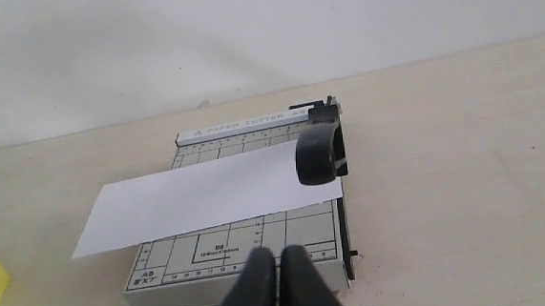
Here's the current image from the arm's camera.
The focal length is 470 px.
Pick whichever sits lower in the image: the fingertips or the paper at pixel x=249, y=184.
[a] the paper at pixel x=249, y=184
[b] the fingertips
[b]
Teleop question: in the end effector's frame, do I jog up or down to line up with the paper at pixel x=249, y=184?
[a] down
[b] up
[a]
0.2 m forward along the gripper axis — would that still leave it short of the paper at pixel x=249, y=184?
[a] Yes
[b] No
[a]
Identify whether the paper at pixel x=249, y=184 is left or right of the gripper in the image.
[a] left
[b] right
[a]
